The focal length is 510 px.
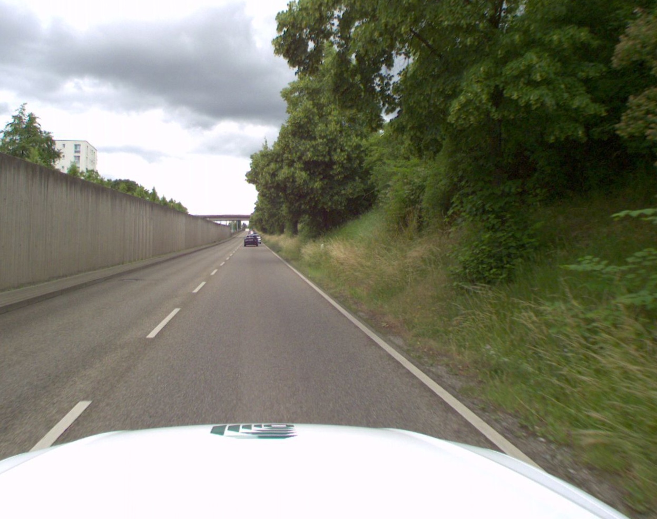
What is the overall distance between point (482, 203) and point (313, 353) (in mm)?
4342

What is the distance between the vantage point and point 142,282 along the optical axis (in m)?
16.0

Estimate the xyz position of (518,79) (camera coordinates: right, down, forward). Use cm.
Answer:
(238, -233, 704)

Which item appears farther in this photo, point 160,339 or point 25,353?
point 160,339

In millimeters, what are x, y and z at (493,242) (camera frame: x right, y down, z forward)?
(2591, -290, 8930)

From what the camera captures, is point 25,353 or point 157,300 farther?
point 157,300

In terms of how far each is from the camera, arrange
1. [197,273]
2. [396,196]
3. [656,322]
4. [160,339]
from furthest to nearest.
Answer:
[197,273] → [396,196] → [160,339] → [656,322]

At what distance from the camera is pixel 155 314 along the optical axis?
9.46m

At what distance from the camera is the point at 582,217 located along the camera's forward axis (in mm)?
9604

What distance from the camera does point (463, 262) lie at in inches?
361

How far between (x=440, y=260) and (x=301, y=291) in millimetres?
3853

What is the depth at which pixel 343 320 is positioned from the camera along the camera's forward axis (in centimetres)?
920

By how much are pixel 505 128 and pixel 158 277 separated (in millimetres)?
12758

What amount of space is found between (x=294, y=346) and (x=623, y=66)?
4.82 metres

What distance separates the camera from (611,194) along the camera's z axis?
10.3 m

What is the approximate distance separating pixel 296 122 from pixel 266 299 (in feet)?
54.4

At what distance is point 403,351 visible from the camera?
6897mm

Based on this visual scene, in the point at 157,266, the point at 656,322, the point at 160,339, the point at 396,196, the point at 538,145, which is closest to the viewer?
the point at 656,322

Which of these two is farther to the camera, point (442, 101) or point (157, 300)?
point (157, 300)

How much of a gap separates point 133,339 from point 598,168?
29.6ft

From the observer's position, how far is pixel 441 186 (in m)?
13.3

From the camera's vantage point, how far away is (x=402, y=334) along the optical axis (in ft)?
26.1

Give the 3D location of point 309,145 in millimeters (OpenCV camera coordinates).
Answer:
(-1215, -5912, 26608)
